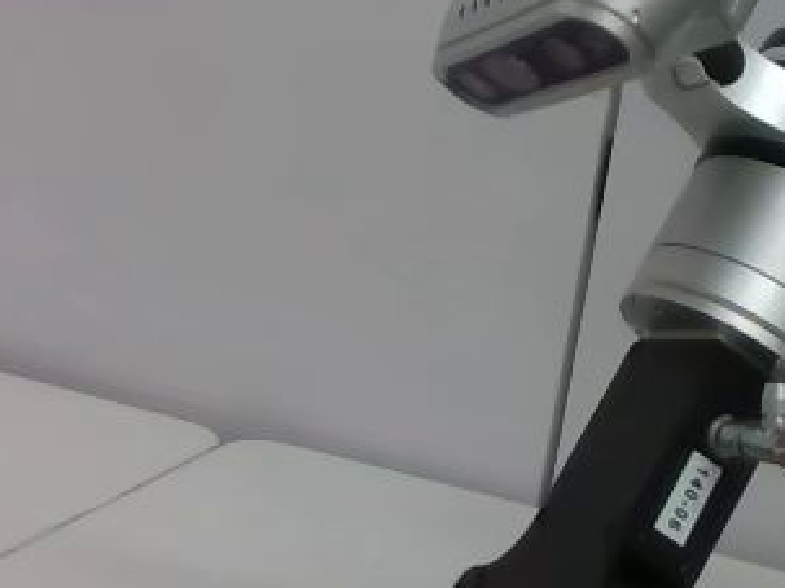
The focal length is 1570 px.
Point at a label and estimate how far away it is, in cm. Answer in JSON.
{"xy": [685, 501], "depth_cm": 40.4}
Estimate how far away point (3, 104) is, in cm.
90.5
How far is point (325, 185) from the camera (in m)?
0.861
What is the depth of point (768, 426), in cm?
40.6
